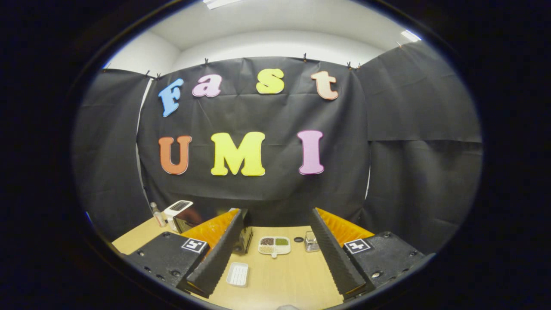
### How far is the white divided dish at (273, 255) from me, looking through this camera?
Approx. 47.4 cm

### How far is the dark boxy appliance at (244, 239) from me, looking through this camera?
Approx. 48.9 cm

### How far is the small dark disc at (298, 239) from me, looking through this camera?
Approx. 61.9 cm

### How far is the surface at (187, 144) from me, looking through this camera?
Approx. 79.7 cm

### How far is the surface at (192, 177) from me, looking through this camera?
Approx. 79.9 cm

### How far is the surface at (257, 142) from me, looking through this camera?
Approx. 83.8 cm

